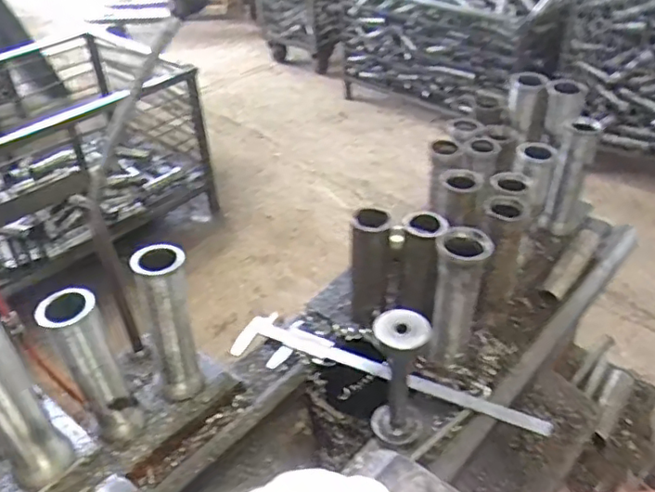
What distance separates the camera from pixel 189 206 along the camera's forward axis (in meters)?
2.495

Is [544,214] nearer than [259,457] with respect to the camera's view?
No

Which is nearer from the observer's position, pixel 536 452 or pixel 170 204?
pixel 536 452

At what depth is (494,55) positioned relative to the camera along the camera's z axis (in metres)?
2.314

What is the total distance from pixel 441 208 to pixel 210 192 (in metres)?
1.738

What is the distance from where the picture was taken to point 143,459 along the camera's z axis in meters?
0.662

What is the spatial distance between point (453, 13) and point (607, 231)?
1628mm

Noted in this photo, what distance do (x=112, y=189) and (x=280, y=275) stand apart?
0.669m

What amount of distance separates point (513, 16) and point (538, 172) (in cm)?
164.9

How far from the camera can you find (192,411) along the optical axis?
70.4 cm

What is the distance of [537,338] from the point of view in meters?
0.804

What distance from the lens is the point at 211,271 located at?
223.7cm

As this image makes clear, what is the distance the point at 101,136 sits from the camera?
2.392 metres

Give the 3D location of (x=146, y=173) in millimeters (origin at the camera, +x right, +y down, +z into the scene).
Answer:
(-735, -295, 2441)

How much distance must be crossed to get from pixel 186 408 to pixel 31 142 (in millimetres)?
2002

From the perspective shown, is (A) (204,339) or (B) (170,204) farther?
(B) (170,204)

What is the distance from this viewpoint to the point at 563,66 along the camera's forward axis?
241.6cm

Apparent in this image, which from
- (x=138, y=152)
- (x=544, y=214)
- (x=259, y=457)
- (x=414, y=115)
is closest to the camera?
(x=259, y=457)

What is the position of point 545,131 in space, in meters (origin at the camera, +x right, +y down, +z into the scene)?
(0.350, -0.184, 0.966)

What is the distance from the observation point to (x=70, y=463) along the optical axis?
58.5 centimetres

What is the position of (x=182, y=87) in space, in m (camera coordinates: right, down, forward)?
(-0.535, -0.583, 2.223)

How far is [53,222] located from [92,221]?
0.123m

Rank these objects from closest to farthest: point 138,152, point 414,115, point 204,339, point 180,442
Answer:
point 180,442, point 204,339, point 138,152, point 414,115
